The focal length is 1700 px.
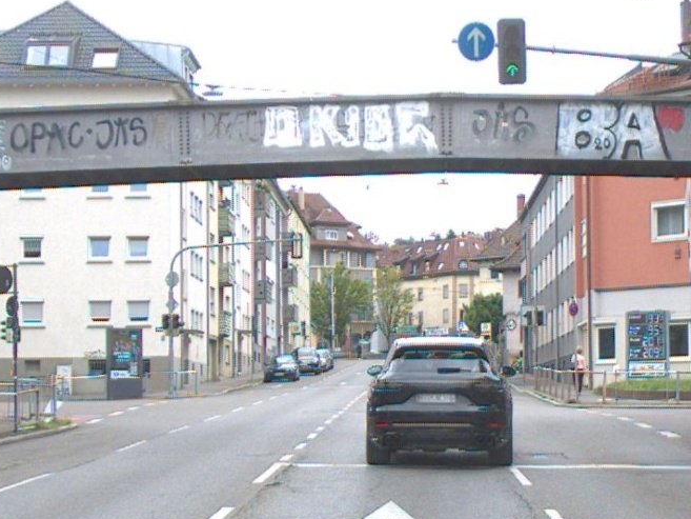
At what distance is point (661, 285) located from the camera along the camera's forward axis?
62199 millimetres

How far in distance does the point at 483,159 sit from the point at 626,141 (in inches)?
109

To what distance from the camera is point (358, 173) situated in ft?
115

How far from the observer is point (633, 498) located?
17.8 m

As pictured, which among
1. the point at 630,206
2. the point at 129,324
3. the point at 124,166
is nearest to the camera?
the point at 124,166

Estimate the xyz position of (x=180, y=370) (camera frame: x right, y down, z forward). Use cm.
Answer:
(-723, 466, 7524)

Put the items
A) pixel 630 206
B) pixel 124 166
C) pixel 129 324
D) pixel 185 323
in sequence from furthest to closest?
pixel 129 324
pixel 185 323
pixel 630 206
pixel 124 166

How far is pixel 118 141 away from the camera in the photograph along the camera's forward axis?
33.0 metres

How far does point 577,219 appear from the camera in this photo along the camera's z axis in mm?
69308

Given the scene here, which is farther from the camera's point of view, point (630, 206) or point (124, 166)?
point (630, 206)

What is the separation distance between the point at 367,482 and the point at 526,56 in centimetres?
890

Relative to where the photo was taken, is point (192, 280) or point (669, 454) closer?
point (669, 454)

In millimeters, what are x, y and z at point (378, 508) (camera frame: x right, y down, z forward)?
(317, 2318, 16512)

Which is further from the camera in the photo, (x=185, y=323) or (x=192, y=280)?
(x=192, y=280)

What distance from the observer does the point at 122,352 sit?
6591 centimetres

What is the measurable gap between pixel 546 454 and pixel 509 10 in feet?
21.4

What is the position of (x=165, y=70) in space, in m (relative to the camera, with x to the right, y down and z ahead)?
(-7.69, -7.71, 74.00)

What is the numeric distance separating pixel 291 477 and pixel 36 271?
54.4m

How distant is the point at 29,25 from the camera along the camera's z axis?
3030 inches

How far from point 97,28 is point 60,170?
1770 inches

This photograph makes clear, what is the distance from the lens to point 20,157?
33.1 metres

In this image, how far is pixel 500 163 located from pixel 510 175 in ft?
4.52

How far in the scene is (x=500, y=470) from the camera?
2176 cm
